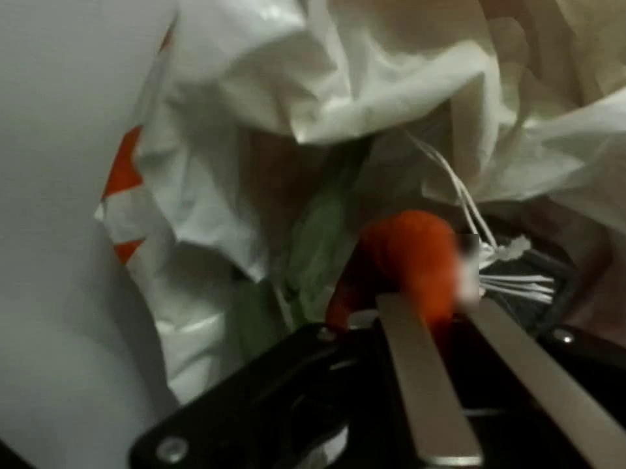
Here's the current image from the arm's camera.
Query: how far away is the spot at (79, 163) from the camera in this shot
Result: 24.7 cm
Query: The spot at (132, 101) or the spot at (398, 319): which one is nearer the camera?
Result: the spot at (398, 319)
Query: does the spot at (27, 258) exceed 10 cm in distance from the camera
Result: yes
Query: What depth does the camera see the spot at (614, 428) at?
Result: 7.8 cm
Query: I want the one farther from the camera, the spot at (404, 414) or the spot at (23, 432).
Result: the spot at (23, 432)
